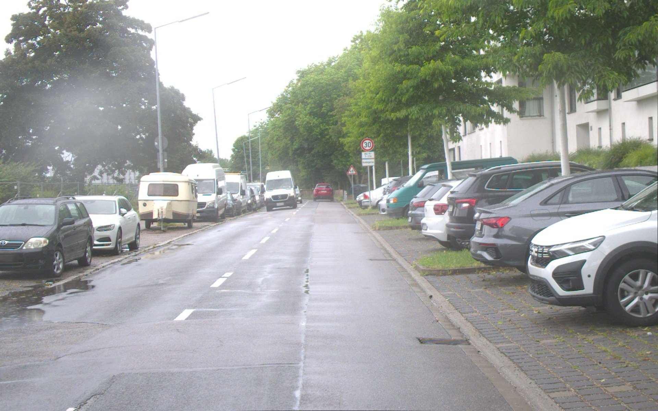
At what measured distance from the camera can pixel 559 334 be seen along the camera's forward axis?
38.1ft

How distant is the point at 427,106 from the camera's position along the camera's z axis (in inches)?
1502

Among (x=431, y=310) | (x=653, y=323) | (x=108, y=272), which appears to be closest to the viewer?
(x=653, y=323)

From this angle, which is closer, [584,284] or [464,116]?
[584,284]

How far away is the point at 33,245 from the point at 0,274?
2.65ft

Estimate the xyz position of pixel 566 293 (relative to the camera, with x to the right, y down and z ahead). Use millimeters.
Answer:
(2264, 860, 11103)

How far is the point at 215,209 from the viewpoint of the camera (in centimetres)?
5499

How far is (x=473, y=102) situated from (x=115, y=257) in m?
12.9

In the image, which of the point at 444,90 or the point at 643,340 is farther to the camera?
the point at 444,90

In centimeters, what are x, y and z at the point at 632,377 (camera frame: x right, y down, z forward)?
(232, 133, 892)

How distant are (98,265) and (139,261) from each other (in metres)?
3.32

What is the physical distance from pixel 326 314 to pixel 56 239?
924cm

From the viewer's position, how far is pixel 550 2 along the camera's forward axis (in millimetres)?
17240

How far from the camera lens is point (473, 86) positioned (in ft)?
117

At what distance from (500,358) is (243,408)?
127 inches

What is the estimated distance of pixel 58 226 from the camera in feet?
81.7

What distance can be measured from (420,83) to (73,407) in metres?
28.2

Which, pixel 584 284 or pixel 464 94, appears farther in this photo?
pixel 464 94

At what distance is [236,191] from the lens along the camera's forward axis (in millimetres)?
61472

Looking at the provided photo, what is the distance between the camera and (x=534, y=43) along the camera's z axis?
54.9ft

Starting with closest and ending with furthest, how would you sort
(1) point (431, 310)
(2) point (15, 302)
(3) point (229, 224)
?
(1) point (431, 310), (2) point (15, 302), (3) point (229, 224)

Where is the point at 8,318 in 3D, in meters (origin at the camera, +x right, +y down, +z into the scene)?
(-5.85, 2.13, 21.57)

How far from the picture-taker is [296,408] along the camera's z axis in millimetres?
8021
